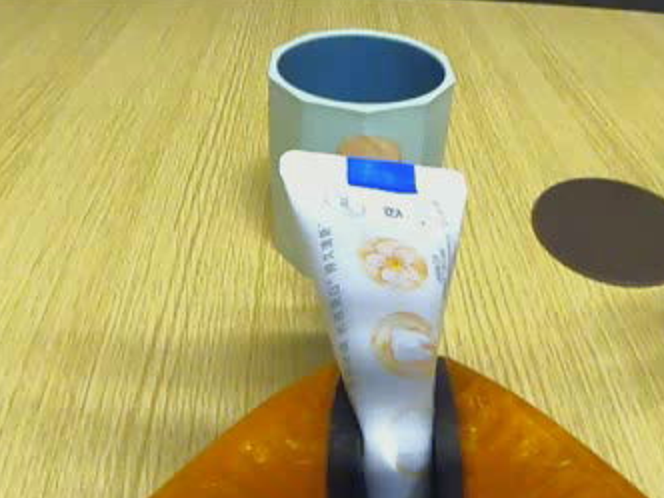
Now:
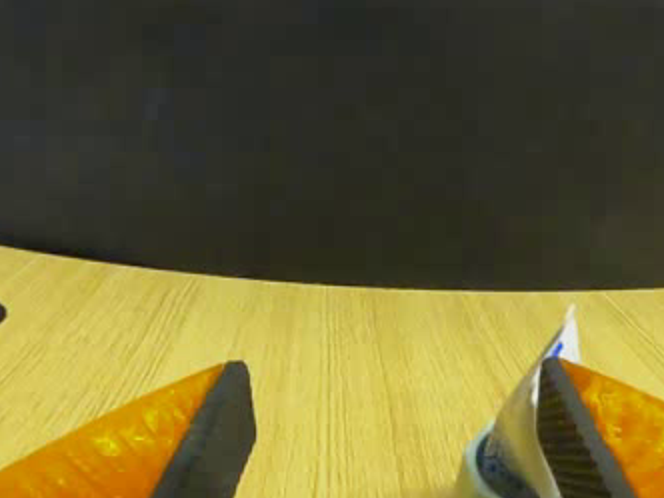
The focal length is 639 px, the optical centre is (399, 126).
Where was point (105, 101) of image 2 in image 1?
out of view
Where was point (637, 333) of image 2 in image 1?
[529, 38]
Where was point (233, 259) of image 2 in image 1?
out of view
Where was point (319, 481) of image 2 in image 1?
[213, 130]
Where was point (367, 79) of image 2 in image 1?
out of view
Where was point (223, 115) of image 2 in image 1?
out of view
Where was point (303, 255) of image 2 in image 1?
out of view
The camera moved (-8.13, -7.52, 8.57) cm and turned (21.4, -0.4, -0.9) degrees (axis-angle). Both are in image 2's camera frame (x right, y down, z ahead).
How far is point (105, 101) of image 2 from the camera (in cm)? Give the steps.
Match in image 1: out of view, so can't triangulate
Depth ≈ 52.0 cm
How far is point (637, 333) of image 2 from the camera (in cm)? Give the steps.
Match in image 1: (529, 38)
Lens distortion: too large to triangulate
Depth ≈ 51.9 cm
